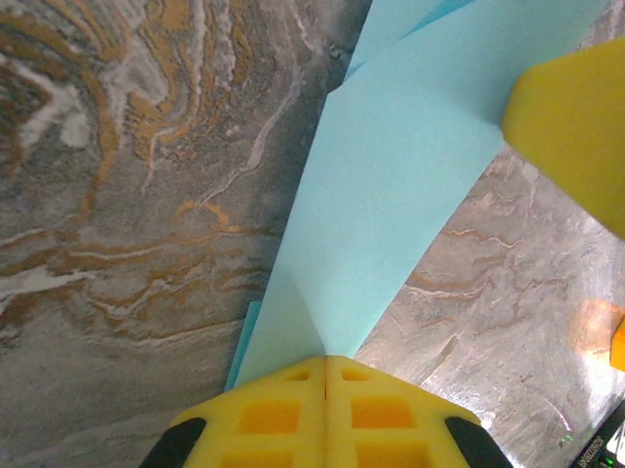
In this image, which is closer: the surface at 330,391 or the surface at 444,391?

The surface at 330,391

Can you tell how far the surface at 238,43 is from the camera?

6.2 cm

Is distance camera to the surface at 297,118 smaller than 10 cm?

Yes

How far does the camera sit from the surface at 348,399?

6.9 cm

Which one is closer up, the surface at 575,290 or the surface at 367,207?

The surface at 367,207

